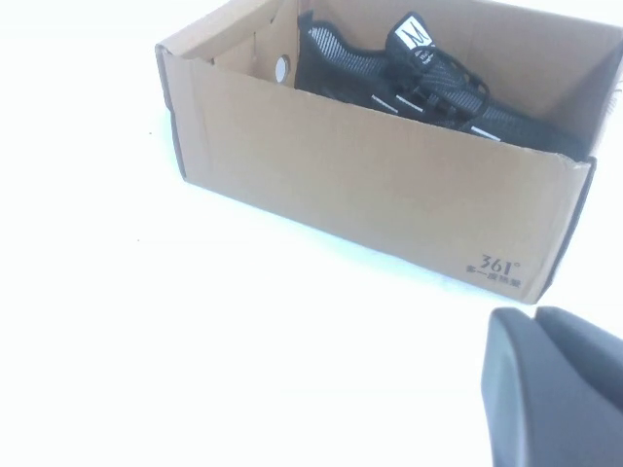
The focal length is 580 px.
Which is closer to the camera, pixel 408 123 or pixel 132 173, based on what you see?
pixel 408 123

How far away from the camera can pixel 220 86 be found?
424 mm

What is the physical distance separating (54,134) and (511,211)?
43.8cm

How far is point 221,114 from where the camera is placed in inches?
17.41

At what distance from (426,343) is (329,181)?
13.5 cm

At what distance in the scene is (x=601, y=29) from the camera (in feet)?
1.54

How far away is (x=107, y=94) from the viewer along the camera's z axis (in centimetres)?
63.4

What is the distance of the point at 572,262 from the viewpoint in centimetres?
44.7

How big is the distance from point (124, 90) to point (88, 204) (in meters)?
0.19

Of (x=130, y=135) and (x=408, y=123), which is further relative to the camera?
(x=130, y=135)

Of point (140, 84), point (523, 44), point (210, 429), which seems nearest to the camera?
point (210, 429)

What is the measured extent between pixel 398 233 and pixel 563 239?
112mm

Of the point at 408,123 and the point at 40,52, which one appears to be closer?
the point at 408,123

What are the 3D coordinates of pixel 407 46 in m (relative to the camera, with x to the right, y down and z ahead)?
(0.084, -0.157, 0.478)

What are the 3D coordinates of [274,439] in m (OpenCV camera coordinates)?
(-0.017, 0.117, 0.344)

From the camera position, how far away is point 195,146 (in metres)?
0.48

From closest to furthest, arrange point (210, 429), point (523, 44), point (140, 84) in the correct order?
1. point (210, 429)
2. point (523, 44)
3. point (140, 84)

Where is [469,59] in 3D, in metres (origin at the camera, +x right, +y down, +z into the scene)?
(0.151, -0.164, 0.535)

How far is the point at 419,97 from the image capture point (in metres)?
0.48

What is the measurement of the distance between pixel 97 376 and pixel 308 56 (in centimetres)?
31.0

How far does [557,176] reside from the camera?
1.120 feet

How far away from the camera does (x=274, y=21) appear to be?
1.777 ft

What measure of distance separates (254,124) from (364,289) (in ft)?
0.48
